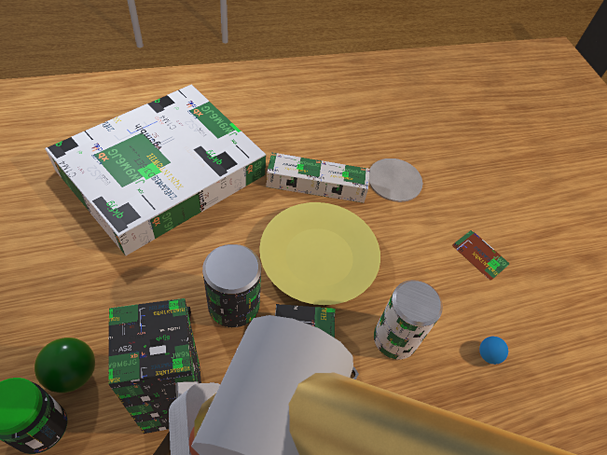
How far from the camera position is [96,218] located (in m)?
0.787

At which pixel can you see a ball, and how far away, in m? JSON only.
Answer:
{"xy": [64, 365], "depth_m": 0.603}

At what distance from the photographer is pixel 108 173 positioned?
30.97 inches

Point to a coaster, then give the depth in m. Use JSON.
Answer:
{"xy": [395, 180], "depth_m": 0.902}

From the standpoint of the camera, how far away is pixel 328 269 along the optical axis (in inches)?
30.72

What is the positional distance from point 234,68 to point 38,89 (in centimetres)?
36.0

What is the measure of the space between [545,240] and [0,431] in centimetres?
82.7

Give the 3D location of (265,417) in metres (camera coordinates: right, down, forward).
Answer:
(-0.022, 0.109, 0.287)

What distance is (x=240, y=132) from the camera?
0.864 meters

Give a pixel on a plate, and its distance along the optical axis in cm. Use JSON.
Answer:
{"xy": [320, 254], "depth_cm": 79.6}

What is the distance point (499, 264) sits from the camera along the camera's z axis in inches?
32.28

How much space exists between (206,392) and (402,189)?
0.570 meters

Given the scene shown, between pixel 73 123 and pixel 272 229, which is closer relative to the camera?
pixel 272 229

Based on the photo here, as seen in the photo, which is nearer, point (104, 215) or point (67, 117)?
point (104, 215)

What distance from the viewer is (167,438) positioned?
18.35 inches

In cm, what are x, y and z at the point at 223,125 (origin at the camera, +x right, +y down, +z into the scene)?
(-13.5, -17.3, 87.0)

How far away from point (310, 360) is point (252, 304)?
0.375m

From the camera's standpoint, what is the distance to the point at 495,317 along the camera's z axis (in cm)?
76.2

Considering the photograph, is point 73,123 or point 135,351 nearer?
point 135,351

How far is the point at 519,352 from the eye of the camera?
73.1 centimetres
